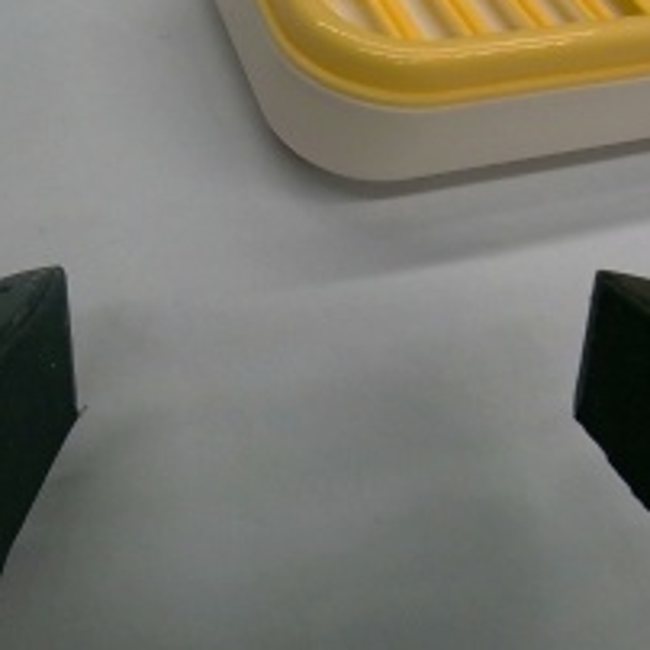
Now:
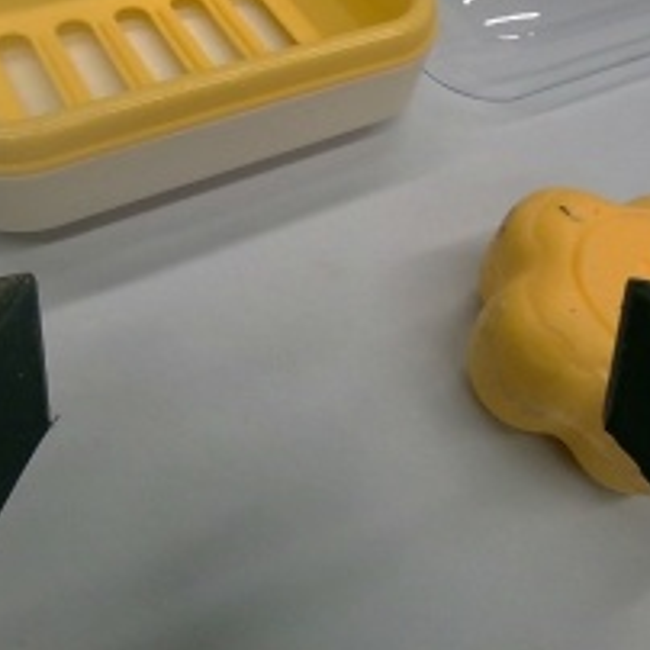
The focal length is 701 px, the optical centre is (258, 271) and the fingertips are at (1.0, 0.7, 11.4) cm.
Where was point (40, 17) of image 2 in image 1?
out of view
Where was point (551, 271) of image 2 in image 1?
out of view
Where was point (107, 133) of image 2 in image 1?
[516, 72]
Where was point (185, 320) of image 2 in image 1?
[534, 313]
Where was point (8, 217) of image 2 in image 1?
[367, 159]
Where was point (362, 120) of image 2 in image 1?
out of view
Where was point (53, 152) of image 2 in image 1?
[454, 85]
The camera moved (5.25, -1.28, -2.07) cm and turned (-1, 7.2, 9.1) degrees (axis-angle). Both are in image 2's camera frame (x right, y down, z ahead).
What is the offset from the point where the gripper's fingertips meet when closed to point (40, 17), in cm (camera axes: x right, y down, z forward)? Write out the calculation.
Match in image 1: out of view, so can't triangulate
Depth ≈ 19.4 cm
Right of the camera = (x − centre x) × depth / focal length = (40 − 258) × 19.4 / 701 = -6.0 cm
Down from the camera = (y − centre y) × depth / focal length = (17 − 271) × 19.4 / 701 = -7.0 cm
Offset = (right, down, depth) − fingertips = (-6.0, -7.0, 19.4) − (1.0, 0.7, 11.4) = (-7.0, -7.7, 8.0) cm
Is that point where the fingertips would close? no
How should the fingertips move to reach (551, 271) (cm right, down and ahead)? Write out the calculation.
Match in image 1: out of view, so can't triangulate
Depth ≈ 13.4 cm
Right of the camera = (x − centre x) × depth / focal length = (551 − 258) × 13.4 / 701 = 5.6 cm
Down from the camera = (y − centre y) × depth / focal length = (271 − 271) × 13.4 / 701 = 0.0 cm
Offset = (right, down, depth) − fingertips = (5.6, 0.0, 13.4) − (1.0, 0.7, 11.4) = (4.6, -0.7, 2.0) cm
Is that point where the fingertips would close? no
